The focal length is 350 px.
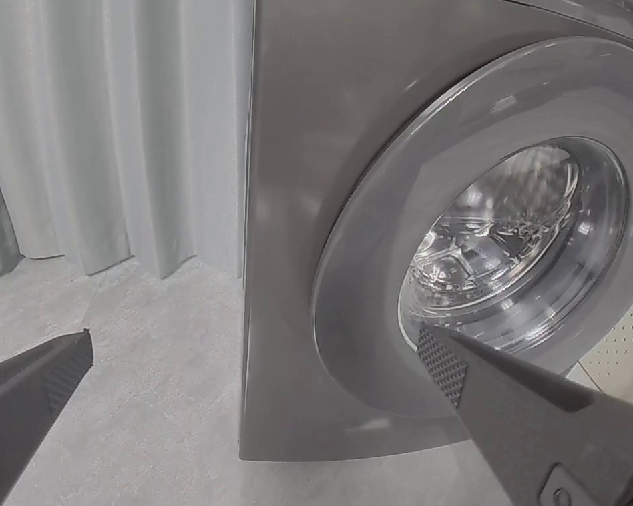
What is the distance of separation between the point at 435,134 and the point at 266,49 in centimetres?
13.6

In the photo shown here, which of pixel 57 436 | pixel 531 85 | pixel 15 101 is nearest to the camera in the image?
pixel 531 85

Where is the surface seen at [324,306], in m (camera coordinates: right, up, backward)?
(0.007, -0.048, -0.319)

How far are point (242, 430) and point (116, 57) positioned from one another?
75.9 centimetres

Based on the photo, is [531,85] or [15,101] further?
[15,101]

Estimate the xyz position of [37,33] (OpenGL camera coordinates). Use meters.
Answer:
(-0.607, 0.455, -0.500)

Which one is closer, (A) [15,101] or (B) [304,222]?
(B) [304,222]

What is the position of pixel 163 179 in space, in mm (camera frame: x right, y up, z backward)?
(-367, 167, -776)

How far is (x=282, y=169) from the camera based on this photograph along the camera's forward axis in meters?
0.268

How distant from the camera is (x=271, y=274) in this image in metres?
0.329

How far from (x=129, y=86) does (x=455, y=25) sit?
67.8cm

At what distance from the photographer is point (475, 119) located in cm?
24.3

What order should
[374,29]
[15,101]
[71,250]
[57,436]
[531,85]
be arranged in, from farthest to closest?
[71,250] → [15,101] → [57,436] → [531,85] → [374,29]

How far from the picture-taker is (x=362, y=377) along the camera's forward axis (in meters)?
0.404

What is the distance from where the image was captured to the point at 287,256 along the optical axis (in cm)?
31.9

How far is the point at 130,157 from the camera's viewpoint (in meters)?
0.725

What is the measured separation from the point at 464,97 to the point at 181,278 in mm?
885

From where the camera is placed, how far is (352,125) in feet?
0.839

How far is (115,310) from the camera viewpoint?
0.808 metres

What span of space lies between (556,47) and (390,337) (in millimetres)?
310

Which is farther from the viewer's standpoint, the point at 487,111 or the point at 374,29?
the point at 487,111

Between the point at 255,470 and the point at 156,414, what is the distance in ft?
0.706

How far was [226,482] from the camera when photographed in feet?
1.845
